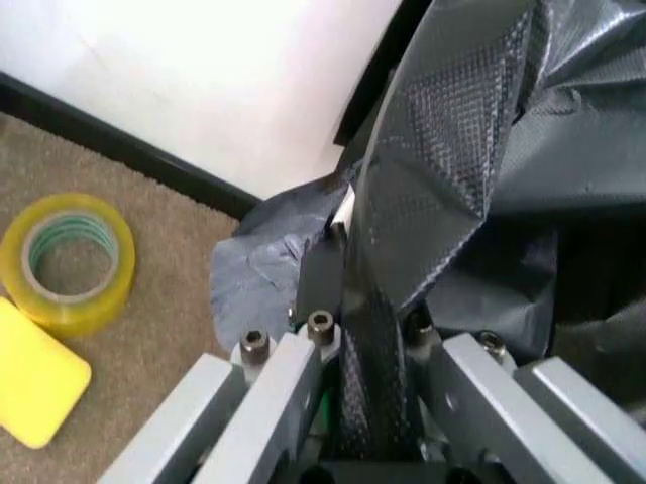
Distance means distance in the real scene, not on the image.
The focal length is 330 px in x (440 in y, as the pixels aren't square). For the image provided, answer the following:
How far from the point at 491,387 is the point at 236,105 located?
37.6 centimetres

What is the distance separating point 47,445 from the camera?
0.32 meters

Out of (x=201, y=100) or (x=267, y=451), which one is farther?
(x=201, y=100)

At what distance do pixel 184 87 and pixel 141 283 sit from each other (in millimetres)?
193

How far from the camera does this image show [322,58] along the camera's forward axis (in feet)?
1.13

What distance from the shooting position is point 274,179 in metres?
0.47

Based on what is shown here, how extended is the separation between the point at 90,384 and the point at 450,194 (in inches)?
16.11

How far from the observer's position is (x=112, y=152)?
44.5 centimetres

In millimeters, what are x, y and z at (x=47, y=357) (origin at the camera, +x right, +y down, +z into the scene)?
(-270, 84, 322)

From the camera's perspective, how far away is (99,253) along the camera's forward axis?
0.41 metres

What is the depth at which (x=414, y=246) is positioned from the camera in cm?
8.9

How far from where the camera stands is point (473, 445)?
75 millimetres

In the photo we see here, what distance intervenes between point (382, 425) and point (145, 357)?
15.08 inches

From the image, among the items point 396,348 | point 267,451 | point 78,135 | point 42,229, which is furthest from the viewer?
point 78,135

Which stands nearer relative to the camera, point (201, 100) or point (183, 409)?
point (183, 409)

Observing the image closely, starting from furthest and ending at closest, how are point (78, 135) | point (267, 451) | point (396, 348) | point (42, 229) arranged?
point (78, 135)
point (42, 229)
point (396, 348)
point (267, 451)

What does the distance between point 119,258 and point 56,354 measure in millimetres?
96

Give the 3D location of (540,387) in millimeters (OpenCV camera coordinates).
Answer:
(51, 25, 76)

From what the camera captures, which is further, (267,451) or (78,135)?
(78,135)

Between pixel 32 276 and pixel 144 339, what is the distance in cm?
12.0

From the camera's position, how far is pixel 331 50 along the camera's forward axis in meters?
0.34

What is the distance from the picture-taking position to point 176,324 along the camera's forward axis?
0.42m

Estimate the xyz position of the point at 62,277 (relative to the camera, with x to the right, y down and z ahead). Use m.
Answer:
(-0.304, 0.030, 0.381)
